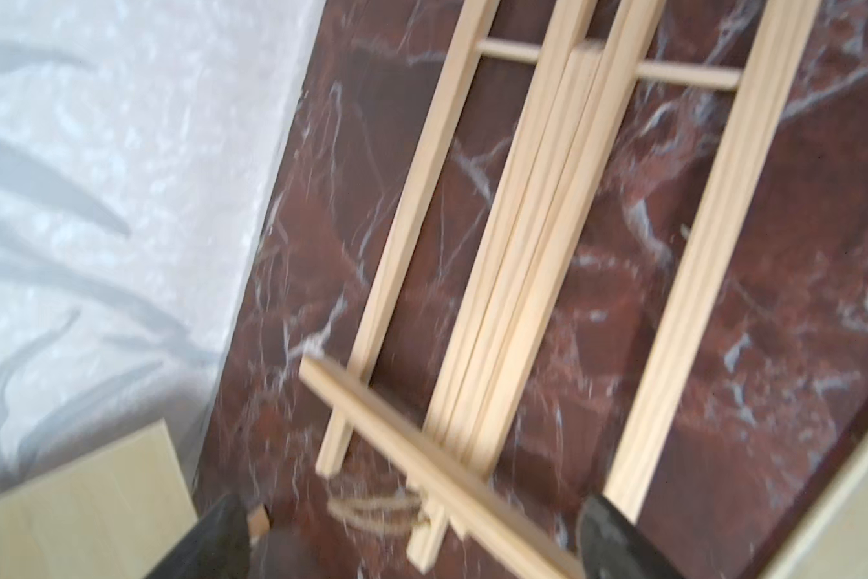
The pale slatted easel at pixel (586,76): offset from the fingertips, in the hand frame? Right: 7.7 centimetres / up: 7.1 centimetres / forward: 14.8 centimetres
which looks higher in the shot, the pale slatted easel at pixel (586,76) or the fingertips The pale slatted easel at pixel (586,76)
